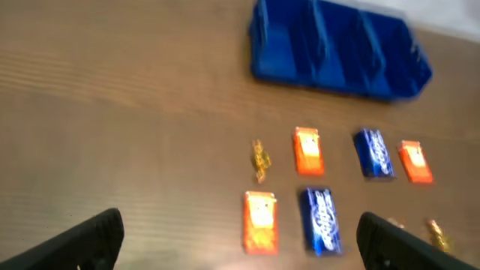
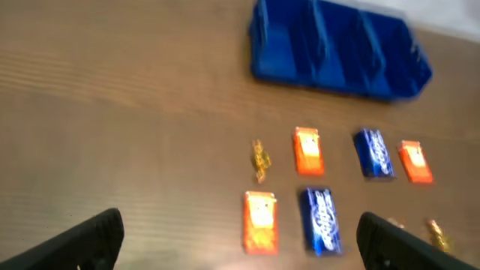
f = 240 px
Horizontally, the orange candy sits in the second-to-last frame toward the right.
